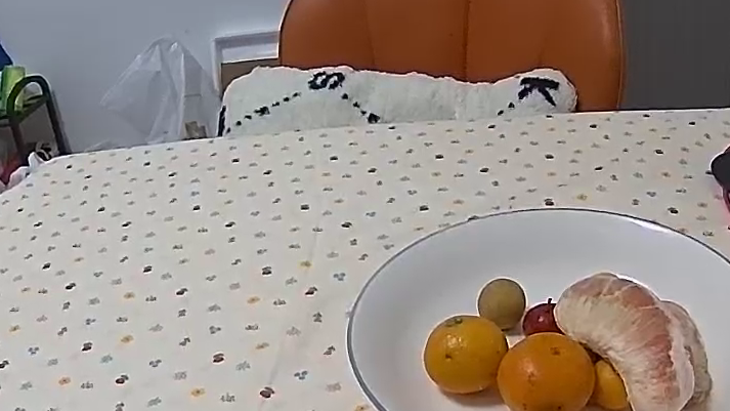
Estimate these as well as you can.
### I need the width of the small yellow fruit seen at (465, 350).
1.4 inches

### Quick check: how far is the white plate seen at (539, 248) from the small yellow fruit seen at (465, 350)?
4.4 inches

